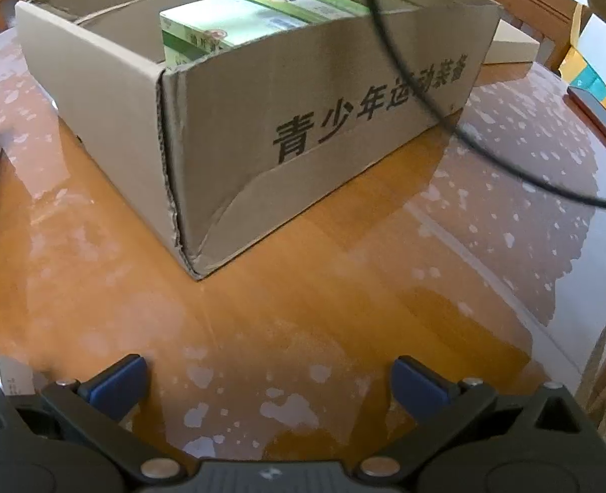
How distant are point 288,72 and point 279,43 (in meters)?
0.015

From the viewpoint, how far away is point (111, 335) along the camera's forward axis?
0.154 metres

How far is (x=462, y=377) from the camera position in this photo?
165mm

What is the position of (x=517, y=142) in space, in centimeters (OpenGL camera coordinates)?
(20.0, 9.8, -29.7)

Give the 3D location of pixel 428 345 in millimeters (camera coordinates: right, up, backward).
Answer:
(63, -48, -173)

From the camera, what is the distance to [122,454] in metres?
0.059

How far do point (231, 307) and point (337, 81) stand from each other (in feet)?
0.370

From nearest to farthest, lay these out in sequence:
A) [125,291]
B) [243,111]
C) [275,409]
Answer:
1. [243,111]
2. [275,409]
3. [125,291]

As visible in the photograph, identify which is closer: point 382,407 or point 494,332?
point 382,407

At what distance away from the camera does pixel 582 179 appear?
0.946 feet

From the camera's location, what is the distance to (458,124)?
0.957 feet

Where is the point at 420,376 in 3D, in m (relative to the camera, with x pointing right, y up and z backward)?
(0.041, -0.044, -0.119)

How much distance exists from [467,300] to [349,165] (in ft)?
0.333

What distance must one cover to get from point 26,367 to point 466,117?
36.2 cm

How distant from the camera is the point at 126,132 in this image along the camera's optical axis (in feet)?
0.435

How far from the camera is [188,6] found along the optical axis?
9.92 inches

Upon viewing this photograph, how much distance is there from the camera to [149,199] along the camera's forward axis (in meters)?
0.153

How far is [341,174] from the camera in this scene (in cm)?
21.3

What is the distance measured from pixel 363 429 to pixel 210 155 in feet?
0.414

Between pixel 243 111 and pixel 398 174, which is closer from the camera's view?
pixel 243 111

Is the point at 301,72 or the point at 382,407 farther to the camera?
the point at 382,407

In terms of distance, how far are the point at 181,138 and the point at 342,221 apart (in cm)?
11.7

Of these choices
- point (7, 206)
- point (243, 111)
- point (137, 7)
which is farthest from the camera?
point (137, 7)
